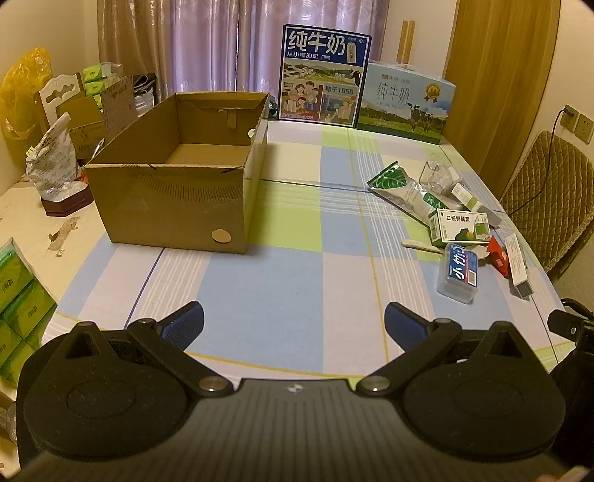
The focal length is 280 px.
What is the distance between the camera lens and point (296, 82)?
654mm

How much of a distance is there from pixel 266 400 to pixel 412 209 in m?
0.46

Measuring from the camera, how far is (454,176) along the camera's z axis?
490 millimetres

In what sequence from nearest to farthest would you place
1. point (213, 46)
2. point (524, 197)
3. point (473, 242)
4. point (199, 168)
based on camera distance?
point (199, 168)
point (473, 242)
point (524, 197)
point (213, 46)

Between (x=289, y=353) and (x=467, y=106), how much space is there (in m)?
0.99

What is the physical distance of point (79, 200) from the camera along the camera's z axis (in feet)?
2.58

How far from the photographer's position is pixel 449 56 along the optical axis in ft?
2.15

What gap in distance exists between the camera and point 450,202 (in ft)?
1.43

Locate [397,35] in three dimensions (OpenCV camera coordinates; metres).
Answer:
(0.504, -0.984, 1.021)

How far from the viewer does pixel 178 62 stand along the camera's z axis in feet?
4.40

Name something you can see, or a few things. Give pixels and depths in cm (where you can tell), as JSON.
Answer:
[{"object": "blue label", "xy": [459, 273], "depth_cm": 31.9}, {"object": "white-green carton", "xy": [462, 226], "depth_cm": 38.5}, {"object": "crumpled bag", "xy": [52, 159]}, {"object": "empty brown cardboard box", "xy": [175, 197], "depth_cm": 29.3}, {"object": "green foil pouch", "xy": [403, 189], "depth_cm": 46.2}]

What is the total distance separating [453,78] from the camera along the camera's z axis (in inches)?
27.70

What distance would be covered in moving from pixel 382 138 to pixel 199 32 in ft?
4.42

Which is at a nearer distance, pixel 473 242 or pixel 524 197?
pixel 473 242

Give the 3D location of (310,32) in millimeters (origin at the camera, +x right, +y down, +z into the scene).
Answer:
(40, -508, 552)

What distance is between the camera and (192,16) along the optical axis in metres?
1.15

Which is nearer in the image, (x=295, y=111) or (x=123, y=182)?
(x=123, y=182)

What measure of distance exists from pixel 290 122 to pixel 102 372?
0.76m
